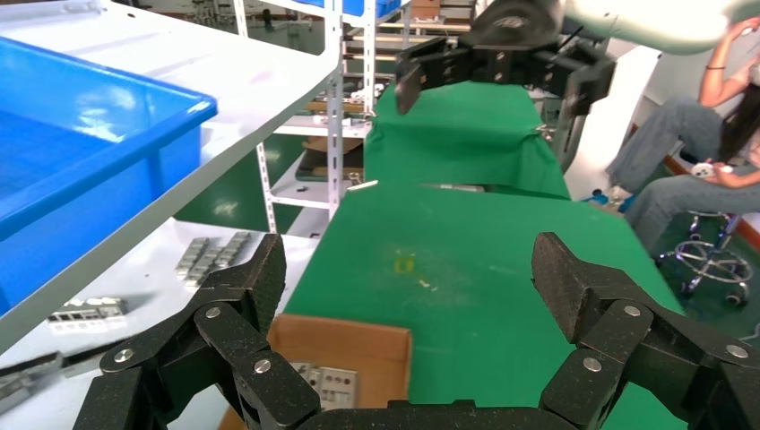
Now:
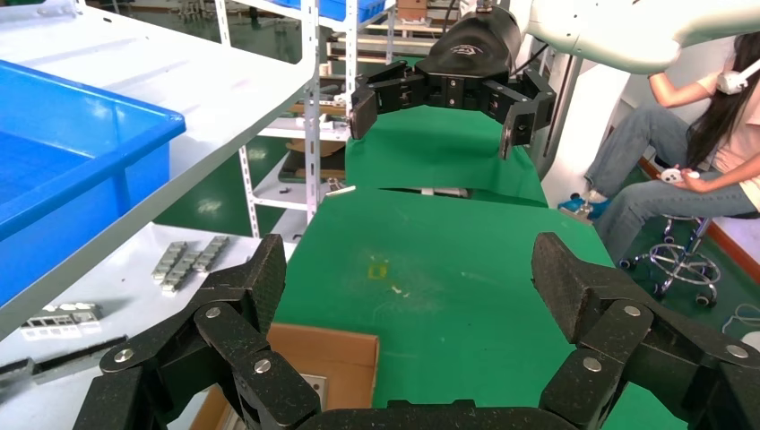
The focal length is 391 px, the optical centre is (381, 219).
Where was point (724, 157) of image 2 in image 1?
[758, 149]
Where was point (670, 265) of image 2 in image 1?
[698, 263]
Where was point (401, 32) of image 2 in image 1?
[415, 30]
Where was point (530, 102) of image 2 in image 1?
[590, 70]
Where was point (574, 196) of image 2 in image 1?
[597, 192]
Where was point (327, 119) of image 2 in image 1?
[345, 116]
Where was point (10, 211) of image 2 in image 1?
[49, 188]
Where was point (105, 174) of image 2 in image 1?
[140, 154]
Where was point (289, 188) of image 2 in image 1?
[306, 187]
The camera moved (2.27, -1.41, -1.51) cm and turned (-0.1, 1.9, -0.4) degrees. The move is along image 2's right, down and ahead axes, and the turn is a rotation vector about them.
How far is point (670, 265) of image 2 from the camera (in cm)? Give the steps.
Same point in image 1: (698, 263)
Lens distortion: small
Corrected for the turn = (698, 263) rotated by (0.1, -1.9, 0.4) degrees = (677, 263)
Shift in x = 677 - 670 = 7 px, too small to triangulate
Depth ~ 203.5 cm
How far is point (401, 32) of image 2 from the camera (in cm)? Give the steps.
Same point in image 1: (415, 30)
Lens distortion: small
Corrected for the turn = (415, 30) rotated by (0.1, -1.9, 0.4) degrees = (403, 30)
Shift in x = 403 - 401 = 2 px, too small to triangulate
Depth ~ 346.4 cm
